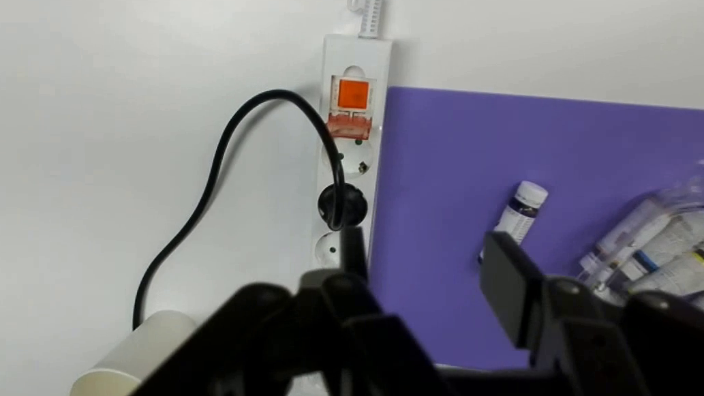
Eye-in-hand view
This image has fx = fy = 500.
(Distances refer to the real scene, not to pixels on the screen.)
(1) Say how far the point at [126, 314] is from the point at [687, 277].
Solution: About 20.2 inches
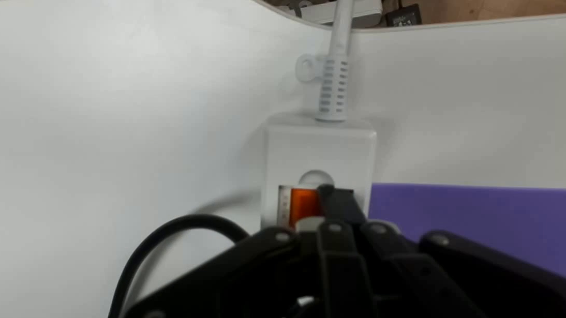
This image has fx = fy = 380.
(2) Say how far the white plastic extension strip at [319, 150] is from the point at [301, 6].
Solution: About 30.2 inches
